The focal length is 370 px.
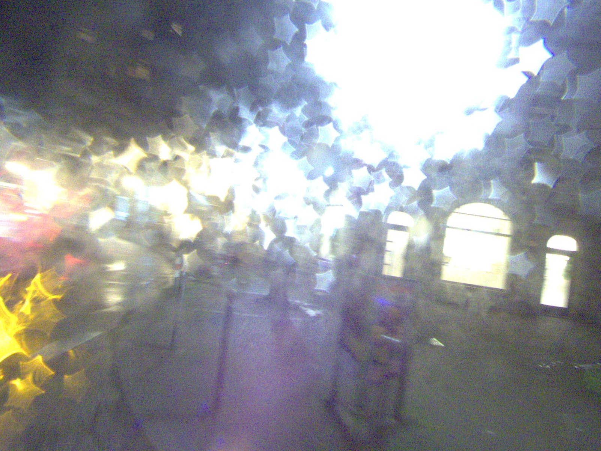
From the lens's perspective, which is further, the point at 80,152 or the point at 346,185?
the point at 80,152

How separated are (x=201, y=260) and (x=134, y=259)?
14.3 ft

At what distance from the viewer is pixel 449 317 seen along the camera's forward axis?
934 cm

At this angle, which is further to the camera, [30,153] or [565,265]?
[30,153]

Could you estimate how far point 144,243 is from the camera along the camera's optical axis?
19891 mm

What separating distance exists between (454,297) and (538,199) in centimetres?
419

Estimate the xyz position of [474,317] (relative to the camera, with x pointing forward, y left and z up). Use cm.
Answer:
(976, -476, -242)

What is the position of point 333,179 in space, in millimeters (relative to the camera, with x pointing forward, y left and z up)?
(14227, -1296, 1708)

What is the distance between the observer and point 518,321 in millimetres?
9913

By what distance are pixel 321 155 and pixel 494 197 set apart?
693 cm

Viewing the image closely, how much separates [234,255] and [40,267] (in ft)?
13.9

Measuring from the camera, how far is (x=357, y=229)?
12.5m

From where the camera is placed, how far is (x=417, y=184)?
12.3 m

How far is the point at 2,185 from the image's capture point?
10153mm

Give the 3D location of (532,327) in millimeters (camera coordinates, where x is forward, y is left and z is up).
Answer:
(9248, -6064, -2554)

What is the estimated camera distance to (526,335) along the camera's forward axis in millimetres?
8041

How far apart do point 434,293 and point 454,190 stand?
3397 millimetres

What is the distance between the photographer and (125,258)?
12553 millimetres

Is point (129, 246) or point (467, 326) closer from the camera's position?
point (467, 326)

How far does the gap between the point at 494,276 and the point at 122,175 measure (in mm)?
30086

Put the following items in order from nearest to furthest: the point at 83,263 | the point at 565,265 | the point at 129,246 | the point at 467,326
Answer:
the point at 467,326 < the point at 83,263 < the point at 565,265 < the point at 129,246

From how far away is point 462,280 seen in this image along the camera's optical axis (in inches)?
572

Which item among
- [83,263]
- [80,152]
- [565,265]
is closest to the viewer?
[83,263]
